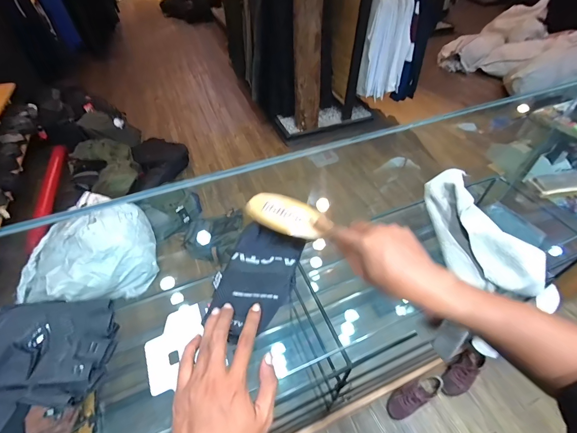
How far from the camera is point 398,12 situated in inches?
84.38

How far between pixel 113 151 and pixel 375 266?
219.8cm

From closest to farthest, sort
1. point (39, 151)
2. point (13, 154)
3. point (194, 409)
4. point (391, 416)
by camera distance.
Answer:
point (194, 409) < point (391, 416) < point (13, 154) < point (39, 151)

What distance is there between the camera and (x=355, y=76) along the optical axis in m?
2.454

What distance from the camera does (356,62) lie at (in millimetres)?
2388

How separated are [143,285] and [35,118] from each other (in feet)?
5.393

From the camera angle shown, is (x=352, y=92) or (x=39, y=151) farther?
(x=352, y=92)

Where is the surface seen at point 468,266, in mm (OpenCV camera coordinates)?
(265, 74, 425)

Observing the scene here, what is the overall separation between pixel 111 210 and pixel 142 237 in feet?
0.691

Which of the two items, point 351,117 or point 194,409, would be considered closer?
point 194,409

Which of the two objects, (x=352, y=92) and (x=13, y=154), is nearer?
(x=13, y=154)

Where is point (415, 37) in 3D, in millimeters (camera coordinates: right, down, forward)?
(1013, -1430, 2302)

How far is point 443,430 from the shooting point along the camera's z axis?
121.9cm

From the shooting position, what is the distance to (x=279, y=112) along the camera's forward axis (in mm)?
2546

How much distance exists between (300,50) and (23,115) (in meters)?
2.034

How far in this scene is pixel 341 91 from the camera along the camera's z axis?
8.604ft

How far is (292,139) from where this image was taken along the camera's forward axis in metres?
2.580

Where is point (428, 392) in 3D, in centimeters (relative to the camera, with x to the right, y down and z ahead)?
(60.8, 76.7, 125.5)

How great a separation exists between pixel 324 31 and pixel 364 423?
2633 mm

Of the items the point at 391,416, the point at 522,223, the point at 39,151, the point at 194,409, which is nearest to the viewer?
the point at 194,409

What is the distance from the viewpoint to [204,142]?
2.560 metres

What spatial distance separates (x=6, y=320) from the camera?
13.87 inches

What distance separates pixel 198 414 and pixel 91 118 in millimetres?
2466
